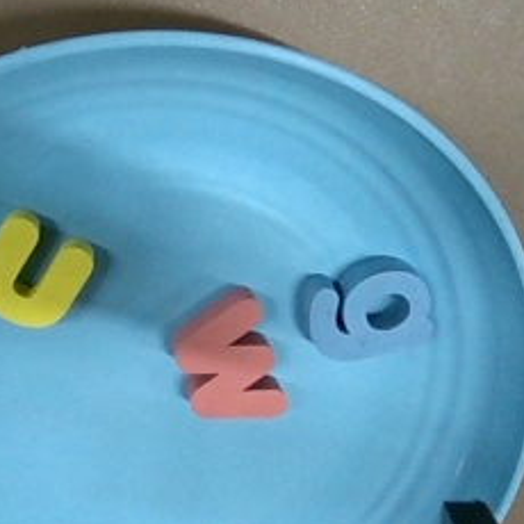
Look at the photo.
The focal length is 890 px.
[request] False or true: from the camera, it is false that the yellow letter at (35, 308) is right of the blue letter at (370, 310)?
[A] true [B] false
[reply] A
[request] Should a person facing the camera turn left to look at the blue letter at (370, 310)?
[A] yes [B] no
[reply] A
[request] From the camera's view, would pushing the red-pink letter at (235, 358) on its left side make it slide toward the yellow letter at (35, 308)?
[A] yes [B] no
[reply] B
